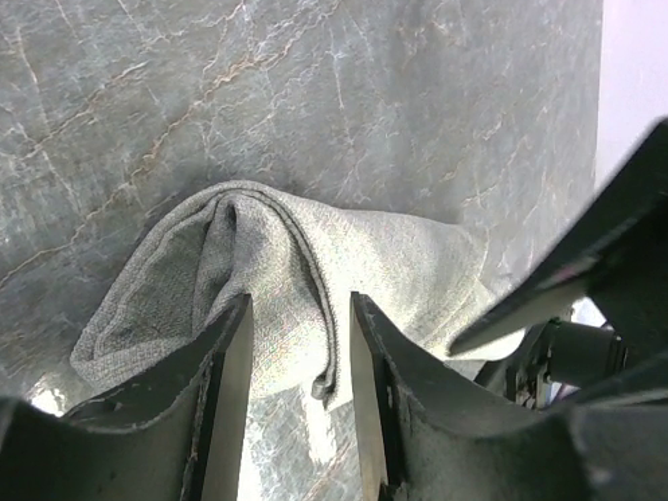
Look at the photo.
What is the depth value of pixel [89, 187]? In cm, please. No need to be exact. Number only.

14

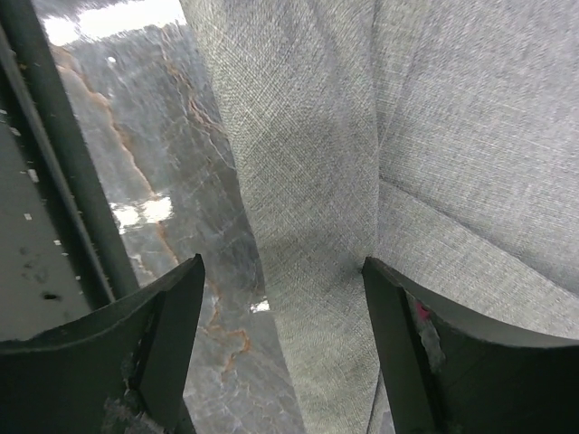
What is the depth value of pixel [132, 391]? In cm, please. No need to be exact. Number only.

8

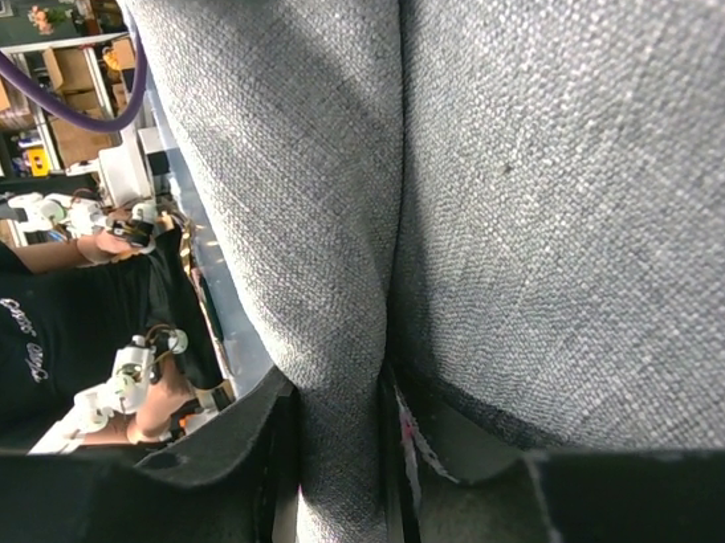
What is the depth value of pixel [403, 188]? In cm, please. No need to be exact. Number only.

11

